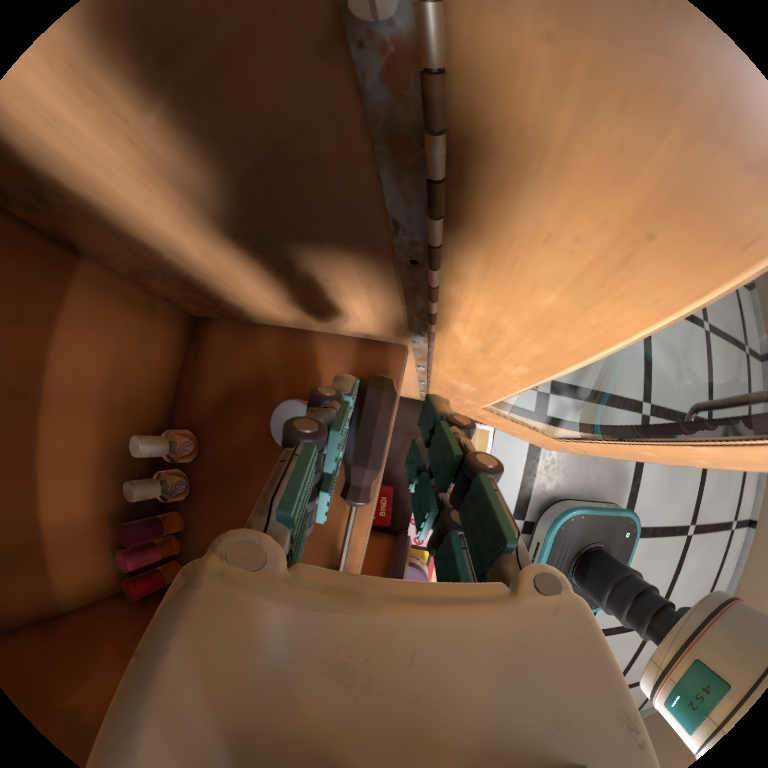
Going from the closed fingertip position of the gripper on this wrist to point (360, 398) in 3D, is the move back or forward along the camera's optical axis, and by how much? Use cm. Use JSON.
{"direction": "forward", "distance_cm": 4.4}

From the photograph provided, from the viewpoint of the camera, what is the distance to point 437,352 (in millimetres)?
212

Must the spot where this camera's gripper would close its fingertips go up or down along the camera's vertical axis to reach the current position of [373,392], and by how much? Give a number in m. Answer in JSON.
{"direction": "up", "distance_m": 0.024}

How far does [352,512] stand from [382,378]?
92 mm

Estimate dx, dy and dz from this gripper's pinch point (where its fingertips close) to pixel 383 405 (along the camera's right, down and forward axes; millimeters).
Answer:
(0, -15, 39)

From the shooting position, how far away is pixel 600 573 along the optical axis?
0.618 m

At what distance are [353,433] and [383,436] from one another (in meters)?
0.019

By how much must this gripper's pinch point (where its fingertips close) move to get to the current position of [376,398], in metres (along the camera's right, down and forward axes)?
(-0.004, -0.020, 0.038)

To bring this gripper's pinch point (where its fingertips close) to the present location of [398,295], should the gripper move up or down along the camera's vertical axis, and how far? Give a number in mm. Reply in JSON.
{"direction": "up", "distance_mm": 70}

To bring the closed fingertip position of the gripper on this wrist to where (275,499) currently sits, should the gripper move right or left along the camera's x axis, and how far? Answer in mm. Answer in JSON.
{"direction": "left", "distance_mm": 24}

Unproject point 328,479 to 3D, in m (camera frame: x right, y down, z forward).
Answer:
(-0.023, 0.039, 0.114)

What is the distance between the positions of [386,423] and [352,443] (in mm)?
25

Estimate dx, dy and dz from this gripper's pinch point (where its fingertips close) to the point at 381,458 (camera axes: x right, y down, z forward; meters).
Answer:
(-0.001, 0.019, 0.039)

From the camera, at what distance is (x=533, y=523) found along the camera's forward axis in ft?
3.289

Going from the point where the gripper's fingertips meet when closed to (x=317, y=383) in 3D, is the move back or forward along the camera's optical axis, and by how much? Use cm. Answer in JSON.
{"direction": "forward", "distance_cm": 7.2}

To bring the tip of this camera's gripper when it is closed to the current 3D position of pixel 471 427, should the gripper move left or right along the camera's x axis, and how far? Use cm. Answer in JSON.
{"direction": "right", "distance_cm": 3.9}

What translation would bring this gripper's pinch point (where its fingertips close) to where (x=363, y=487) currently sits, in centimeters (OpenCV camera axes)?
(-1.3, 3.7, 3.5)

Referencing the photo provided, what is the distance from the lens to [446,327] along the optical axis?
15.6 centimetres

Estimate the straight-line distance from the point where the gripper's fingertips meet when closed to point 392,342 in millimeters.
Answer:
90

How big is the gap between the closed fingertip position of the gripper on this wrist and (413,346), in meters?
0.087
